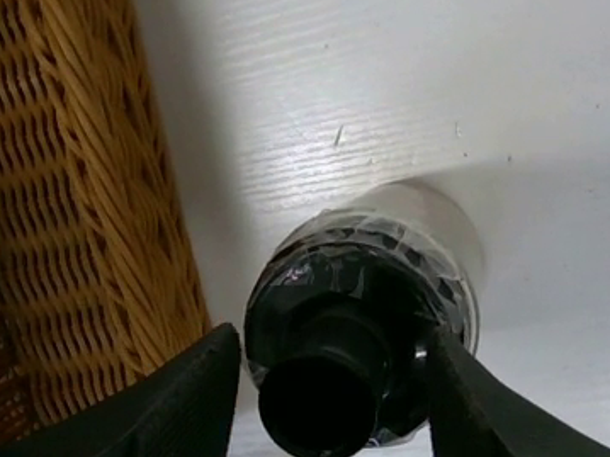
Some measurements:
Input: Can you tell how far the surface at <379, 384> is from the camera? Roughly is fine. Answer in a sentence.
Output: The camera sees the surface at <379, 384> at a depth of 14 centimetres.
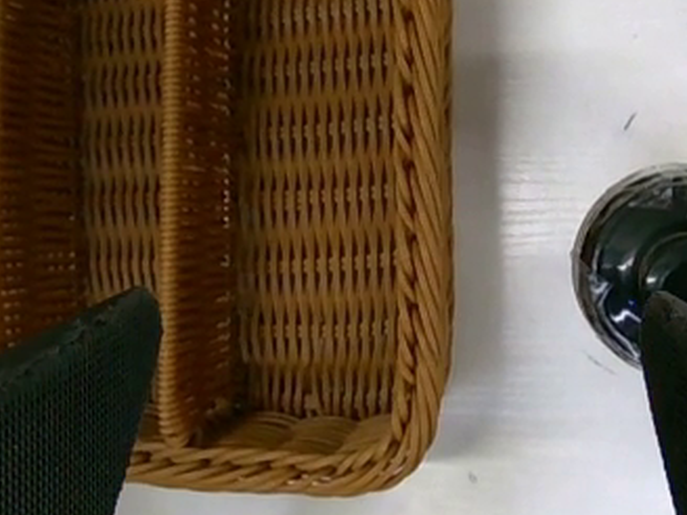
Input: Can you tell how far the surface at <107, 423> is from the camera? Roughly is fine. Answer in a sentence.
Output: The camera sees the surface at <107, 423> at a depth of 13 centimetres.
